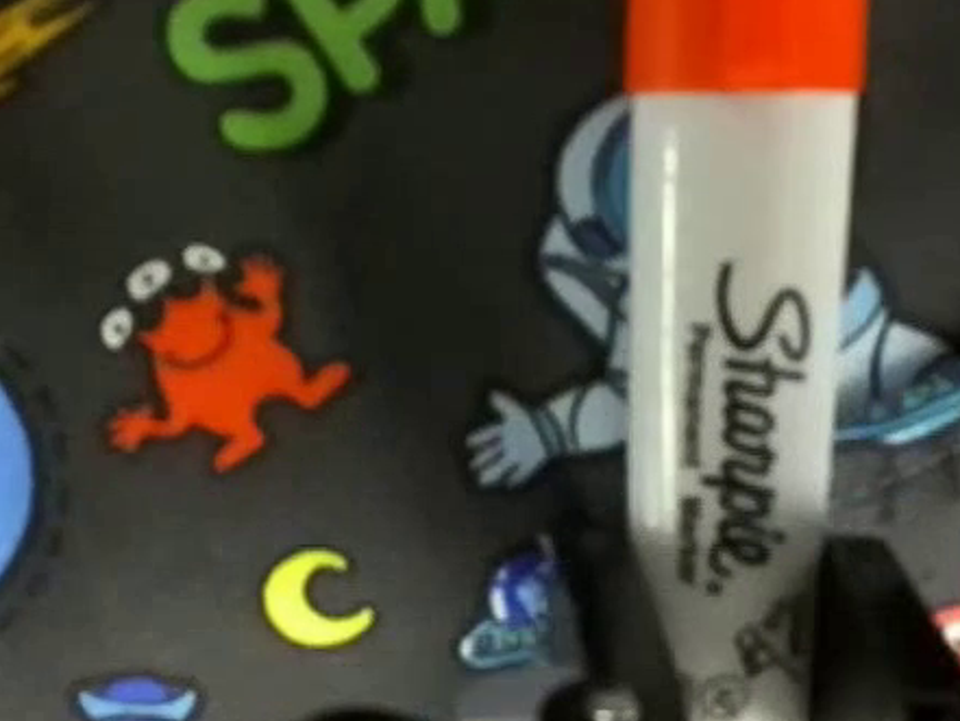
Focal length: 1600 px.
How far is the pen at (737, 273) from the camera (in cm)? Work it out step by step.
True span ≈ 2.1 cm
Opposite edges: (631, 268), (844, 278)
Span in pixels = √((844 − 631)² + (278 − 268)²) = 213 px
Distance = focal length × true span ÷ span in pixels = 1600 × 2.1 ÷ 213 = 15.8 cm
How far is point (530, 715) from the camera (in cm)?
19.5
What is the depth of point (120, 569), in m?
0.186
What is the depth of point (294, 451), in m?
0.183
